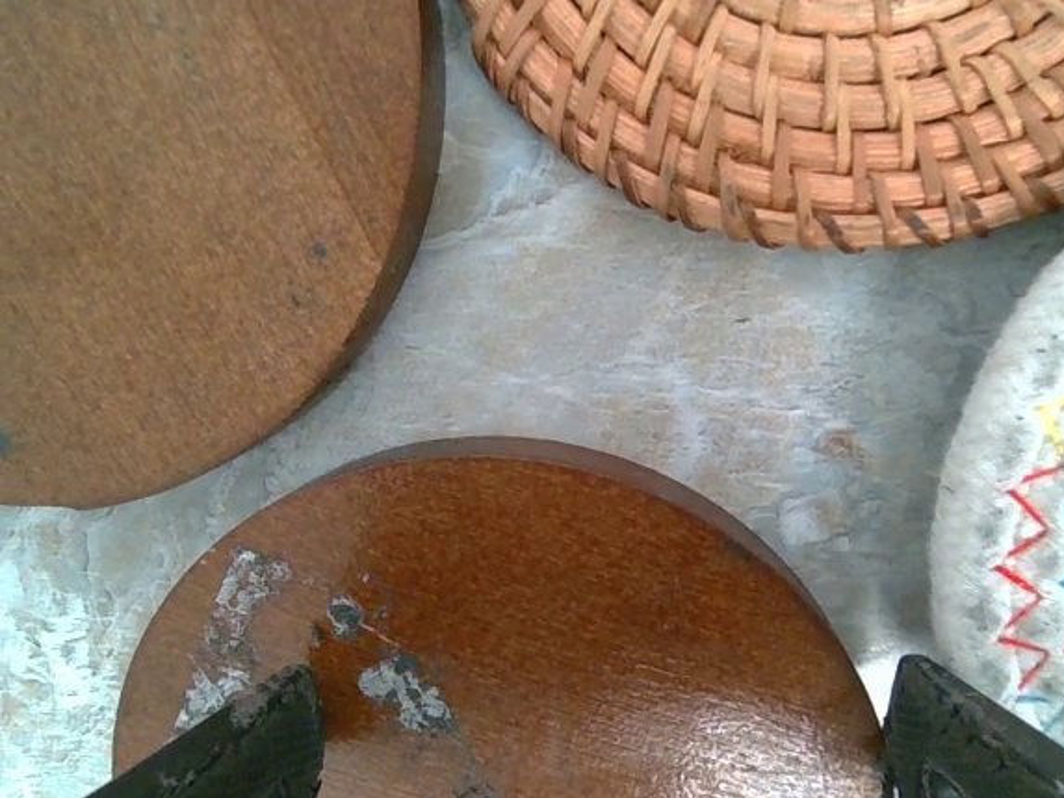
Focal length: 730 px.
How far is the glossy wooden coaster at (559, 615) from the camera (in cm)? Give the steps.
True size ≈ 9.4 cm
Opposite edges: (132, 664), (851, 664)
Apparent size = 851 - 132 = 719 px
Distance = focal length * true size / apparent size = 730 * 9.4 / 719 = 9.5 cm
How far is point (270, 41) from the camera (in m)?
0.08
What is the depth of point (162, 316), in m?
0.09
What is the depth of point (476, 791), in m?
0.10
